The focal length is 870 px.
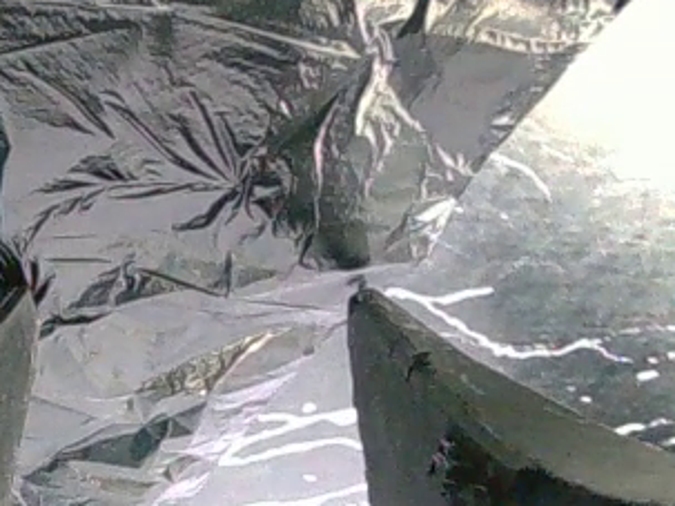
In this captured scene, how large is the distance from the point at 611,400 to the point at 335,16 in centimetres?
15.7

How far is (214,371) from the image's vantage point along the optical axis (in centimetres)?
16.0

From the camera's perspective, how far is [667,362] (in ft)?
0.72

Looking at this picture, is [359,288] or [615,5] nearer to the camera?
[615,5]

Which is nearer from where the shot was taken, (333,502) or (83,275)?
(83,275)

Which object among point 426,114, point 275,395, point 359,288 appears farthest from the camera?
point 275,395

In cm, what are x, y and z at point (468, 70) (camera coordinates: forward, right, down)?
(12.0, 1.7, -2.5)

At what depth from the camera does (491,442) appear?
8.1 cm

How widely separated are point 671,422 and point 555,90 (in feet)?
0.49

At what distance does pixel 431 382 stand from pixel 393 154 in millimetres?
40

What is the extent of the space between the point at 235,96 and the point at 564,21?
4.5 centimetres

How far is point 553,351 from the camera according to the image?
20.3 centimetres

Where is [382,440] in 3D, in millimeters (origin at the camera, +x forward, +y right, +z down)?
(121, 6, 25)

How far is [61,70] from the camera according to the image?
0.10 m

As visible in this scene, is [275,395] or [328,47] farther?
[275,395]

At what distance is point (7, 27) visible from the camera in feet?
0.31

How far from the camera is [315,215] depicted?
5.22 inches

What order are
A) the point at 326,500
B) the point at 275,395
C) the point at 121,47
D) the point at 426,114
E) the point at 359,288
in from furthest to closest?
the point at 326,500 > the point at 275,395 > the point at 359,288 > the point at 426,114 > the point at 121,47

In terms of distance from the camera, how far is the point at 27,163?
0.360ft

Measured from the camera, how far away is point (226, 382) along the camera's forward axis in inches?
6.46

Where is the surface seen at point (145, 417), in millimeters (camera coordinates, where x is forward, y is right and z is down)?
(166, -37, 32)

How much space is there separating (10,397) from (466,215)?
81mm

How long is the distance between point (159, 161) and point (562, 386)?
13.6cm
